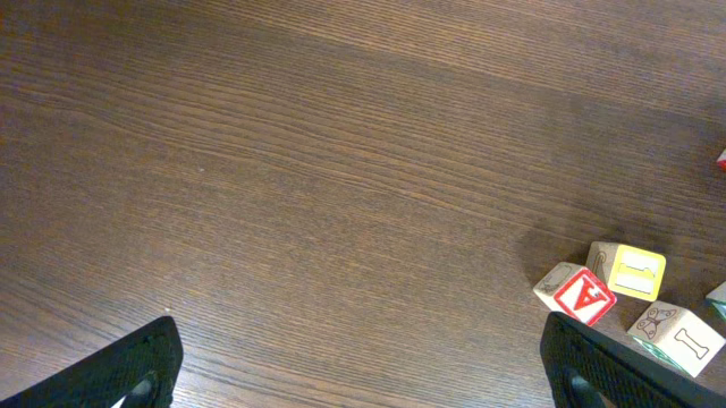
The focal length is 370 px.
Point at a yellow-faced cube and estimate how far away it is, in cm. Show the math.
Position in the image: (629, 266)
Endpoints: (618, 292), (630, 247)
Size in pixels = √((630 - 618)² + (292 - 247)²) = 47 px
Physical size ≈ 3.0 cm
Distance = focal length × physical size / size in pixels = 370 × 3.0 / 47 = 23.6 cm
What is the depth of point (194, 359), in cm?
27.2
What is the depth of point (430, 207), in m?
0.269
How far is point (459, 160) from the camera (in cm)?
27.0
